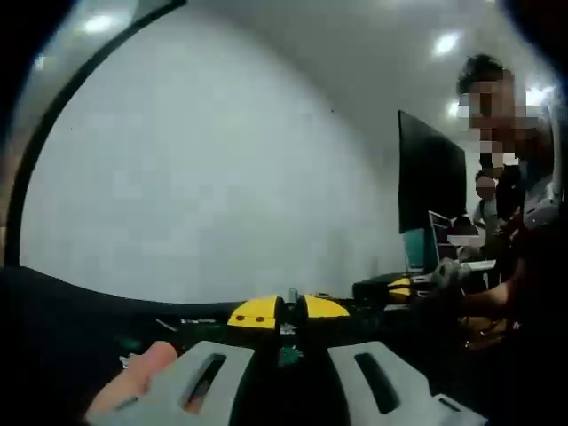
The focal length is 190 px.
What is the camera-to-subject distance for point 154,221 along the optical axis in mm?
461

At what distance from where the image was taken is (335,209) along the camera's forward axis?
121.3 centimetres

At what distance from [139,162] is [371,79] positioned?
5.945ft

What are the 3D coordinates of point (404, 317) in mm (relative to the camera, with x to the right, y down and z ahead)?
(249, 223, 299)

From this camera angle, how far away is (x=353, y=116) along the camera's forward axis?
5.734ft

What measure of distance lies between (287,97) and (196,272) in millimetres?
1119

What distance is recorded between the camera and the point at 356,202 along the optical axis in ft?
4.812

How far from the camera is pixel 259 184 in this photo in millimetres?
797

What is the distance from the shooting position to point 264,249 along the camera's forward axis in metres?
0.763

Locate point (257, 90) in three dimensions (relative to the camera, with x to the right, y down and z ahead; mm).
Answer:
(-167, -681, 873)

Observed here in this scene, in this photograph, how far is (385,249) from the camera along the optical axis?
1.838 m

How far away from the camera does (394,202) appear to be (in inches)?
85.08

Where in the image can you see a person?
[515,204]

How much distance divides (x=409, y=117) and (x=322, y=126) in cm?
78.2

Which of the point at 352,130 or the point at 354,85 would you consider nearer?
the point at 354,85

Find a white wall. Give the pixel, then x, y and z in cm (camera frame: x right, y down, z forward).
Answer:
(222,177), at (-24.5, -13.1, 66.5)

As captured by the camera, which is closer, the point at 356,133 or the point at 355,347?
the point at 355,347

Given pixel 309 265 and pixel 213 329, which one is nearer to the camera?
pixel 213 329

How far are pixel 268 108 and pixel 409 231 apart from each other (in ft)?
3.772
